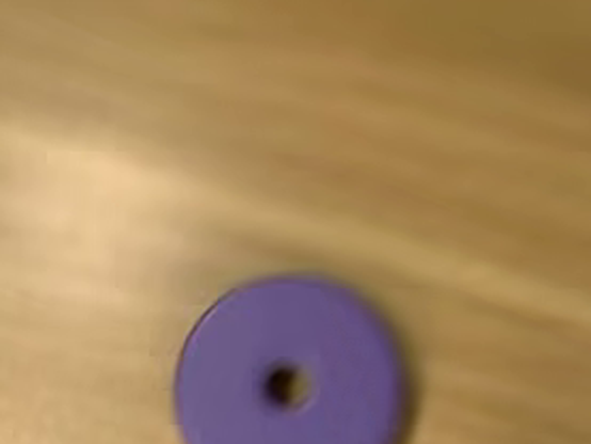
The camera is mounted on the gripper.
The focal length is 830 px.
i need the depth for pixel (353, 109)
About 35.0 centimetres.

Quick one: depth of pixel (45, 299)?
It's about 32.2 centimetres away.

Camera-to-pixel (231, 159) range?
34.3 centimetres, roughly.

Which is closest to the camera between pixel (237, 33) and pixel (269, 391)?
Pixel (269, 391).

